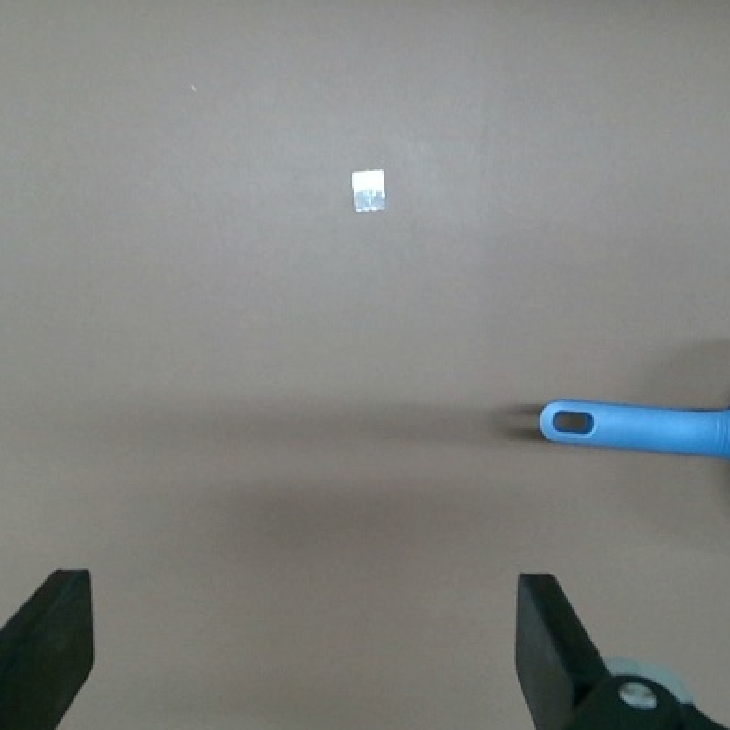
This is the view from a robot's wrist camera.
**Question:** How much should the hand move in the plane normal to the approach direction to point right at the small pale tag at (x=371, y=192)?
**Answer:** Right by 1.0 inches; up by 4.8 inches.

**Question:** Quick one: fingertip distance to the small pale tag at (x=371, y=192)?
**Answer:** Around 17.1 inches.

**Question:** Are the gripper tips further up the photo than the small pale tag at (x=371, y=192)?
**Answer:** No.

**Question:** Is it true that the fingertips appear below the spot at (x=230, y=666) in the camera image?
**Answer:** No.

